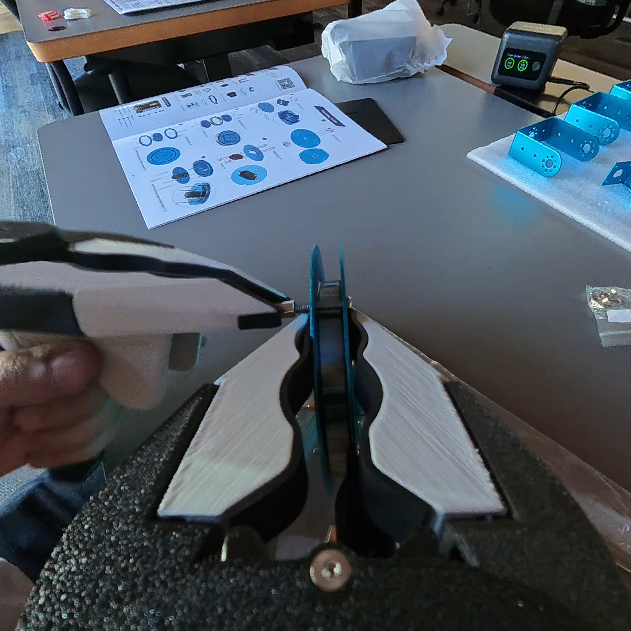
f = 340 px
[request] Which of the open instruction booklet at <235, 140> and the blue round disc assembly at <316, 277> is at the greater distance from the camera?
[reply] The open instruction booklet, I'd say.
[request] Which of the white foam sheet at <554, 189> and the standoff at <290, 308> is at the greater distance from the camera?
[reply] The white foam sheet, I'd say.
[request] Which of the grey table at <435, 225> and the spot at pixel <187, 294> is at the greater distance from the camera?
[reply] The grey table at <435, 225>, I'd say.
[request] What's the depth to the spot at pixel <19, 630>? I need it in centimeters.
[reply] It's about 4.7 centimeters away.
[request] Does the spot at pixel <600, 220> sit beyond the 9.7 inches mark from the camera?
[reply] Yes.
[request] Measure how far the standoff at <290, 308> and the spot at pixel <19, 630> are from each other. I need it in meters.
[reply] ~0.106 meters
